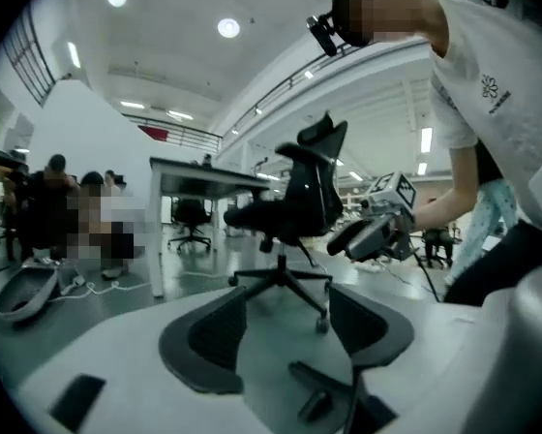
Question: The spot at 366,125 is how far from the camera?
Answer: Roughly 2473mm

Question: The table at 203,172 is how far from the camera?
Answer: Roughly 800mm

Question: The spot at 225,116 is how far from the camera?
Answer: Roughly 5588mm

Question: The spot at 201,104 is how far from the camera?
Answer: Roughly 5791mm

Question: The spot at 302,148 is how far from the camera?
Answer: Roughly 442mm

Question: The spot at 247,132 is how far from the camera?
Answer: Roughly 3445mm

